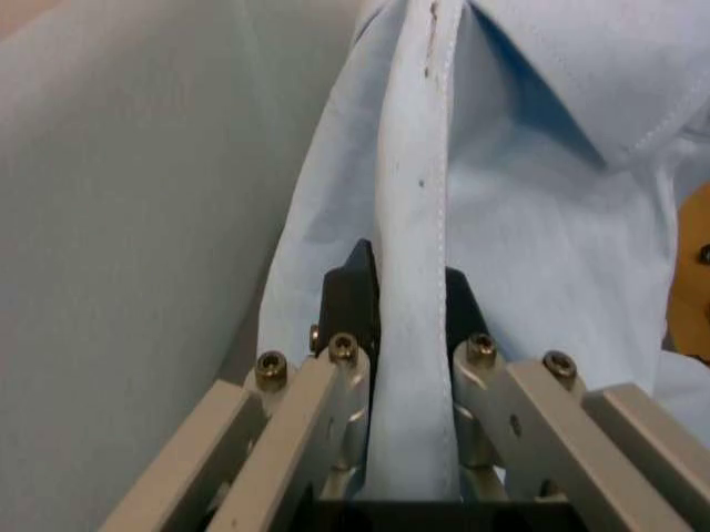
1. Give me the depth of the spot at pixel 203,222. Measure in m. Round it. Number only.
0.54
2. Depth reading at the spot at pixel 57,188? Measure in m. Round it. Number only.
0.34
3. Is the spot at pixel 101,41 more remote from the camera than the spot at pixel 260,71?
no
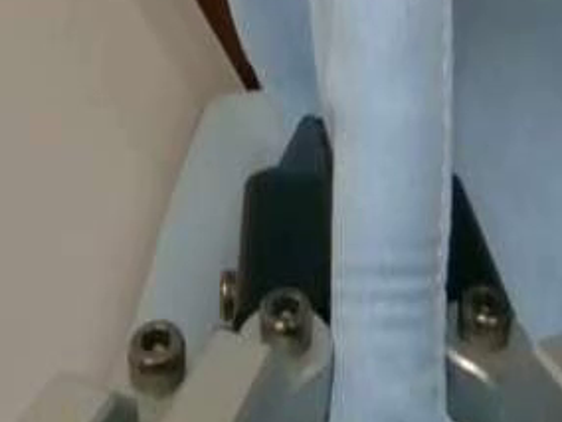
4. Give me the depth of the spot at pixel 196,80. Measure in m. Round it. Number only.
0.90
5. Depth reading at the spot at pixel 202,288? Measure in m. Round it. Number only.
0.68
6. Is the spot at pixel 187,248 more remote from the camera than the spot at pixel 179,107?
no
